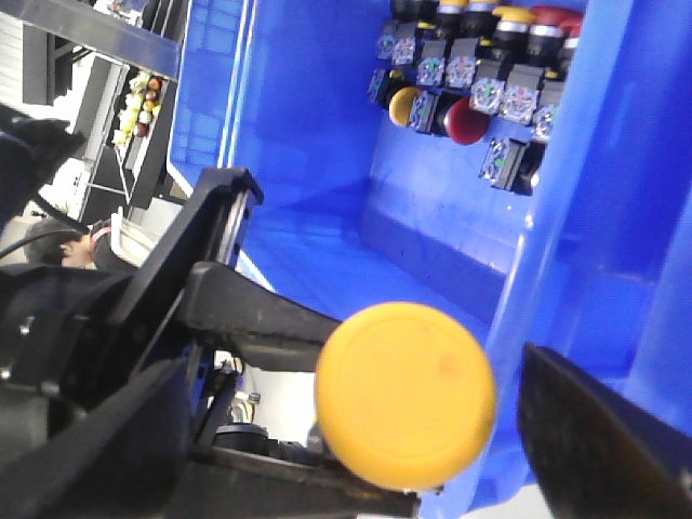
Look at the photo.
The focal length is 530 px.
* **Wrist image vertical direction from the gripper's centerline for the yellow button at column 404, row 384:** Up.
